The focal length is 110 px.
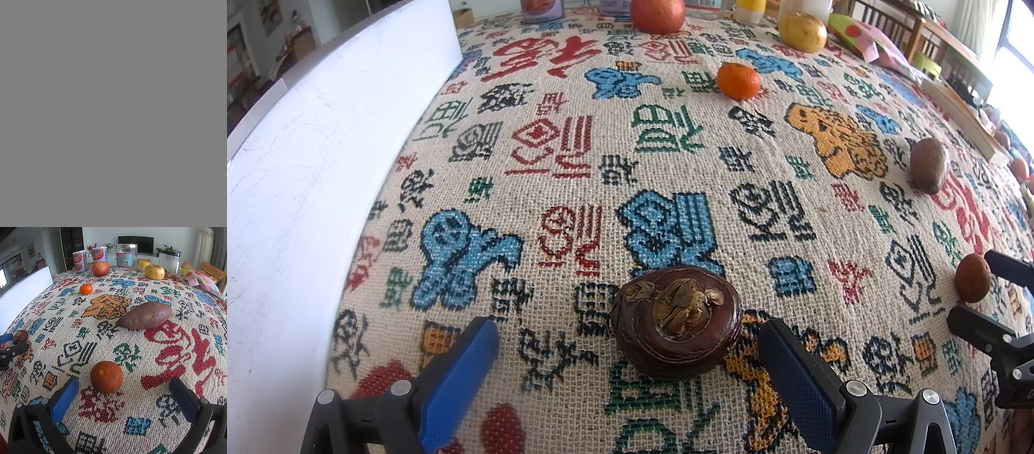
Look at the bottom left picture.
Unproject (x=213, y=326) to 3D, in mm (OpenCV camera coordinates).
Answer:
(191, -32, 138)

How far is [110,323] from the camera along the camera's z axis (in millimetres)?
171

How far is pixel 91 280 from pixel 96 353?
0.299 metres

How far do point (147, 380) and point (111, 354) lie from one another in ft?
0.178

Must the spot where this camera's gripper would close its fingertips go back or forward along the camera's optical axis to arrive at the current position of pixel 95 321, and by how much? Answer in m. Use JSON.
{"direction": "forward", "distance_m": 0.050}

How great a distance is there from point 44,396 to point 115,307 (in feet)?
0.600

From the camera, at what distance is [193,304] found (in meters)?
0.199

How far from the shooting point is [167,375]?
107 mm

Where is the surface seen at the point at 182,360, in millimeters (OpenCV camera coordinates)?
(89, 25, 117)

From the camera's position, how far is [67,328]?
0.172m

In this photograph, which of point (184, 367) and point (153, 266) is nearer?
point (184, 367)

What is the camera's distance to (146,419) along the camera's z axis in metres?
0.080

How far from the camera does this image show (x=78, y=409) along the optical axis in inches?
3.62

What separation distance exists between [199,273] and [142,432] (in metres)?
0.529

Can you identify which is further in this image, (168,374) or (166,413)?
(168,374)

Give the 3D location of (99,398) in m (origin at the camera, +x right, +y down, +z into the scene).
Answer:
(-0.015, 0.060, 0.099)

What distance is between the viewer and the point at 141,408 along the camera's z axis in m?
0.088

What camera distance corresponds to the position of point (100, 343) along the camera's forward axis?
0.474 ft

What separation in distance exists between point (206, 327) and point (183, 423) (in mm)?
170

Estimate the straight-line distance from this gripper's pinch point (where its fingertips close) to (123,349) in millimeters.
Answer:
34

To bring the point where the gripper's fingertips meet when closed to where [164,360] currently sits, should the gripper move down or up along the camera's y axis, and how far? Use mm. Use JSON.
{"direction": "up", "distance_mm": 20}

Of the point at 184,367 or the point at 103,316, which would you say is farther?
the point at 103,316

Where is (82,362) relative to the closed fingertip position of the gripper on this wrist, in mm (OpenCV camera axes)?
(-51, -17, 2)

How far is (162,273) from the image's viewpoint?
0.272 meters

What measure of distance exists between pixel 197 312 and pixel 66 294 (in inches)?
13.68

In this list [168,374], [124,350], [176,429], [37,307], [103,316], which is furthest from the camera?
[37,307]

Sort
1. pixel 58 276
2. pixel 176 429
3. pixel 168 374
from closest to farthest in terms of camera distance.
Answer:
pixel 176 429, pixel 168 374, pixel 58 276
